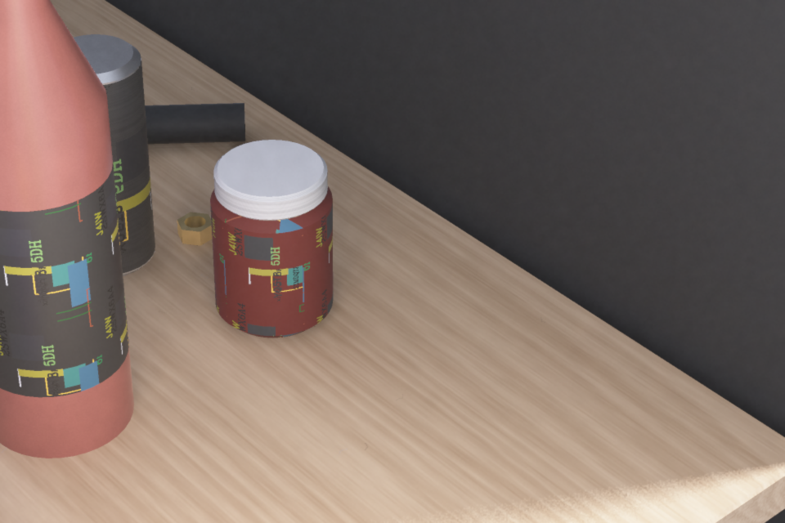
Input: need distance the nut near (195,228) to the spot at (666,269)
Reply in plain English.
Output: Straight-line distance, the nut near (195,228) to the spot at (666,269): 27.9 cm.
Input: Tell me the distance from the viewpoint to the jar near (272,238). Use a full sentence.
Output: The jar near (272,238) appears at a camera distance of 94.8 cm.
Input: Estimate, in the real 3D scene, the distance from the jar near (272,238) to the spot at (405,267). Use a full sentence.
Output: Taking depth into account, the jar near (272,238) and the spot at (405,267) are 12.5 cm apart.
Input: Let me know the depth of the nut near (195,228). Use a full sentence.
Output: Along the camera's viewing axis, the nut near (195,228) is 106.2 cm out.
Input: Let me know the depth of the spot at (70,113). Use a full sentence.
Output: Seen from the camera, the spot at (70,113) lies at a depth of 81.0 cm.
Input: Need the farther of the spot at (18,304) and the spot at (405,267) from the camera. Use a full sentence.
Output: For the spot at (18,304) versus the spot at (405,267), the deeper object is the spot at (405,267).
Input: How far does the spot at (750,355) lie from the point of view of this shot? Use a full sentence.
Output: The camera sees the spot at (750,355) at a depth of 95.0 cm.
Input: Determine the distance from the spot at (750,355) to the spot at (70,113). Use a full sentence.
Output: The spot at (750,355) and the spot at (70,113) sit about 38.0 cm from each other.
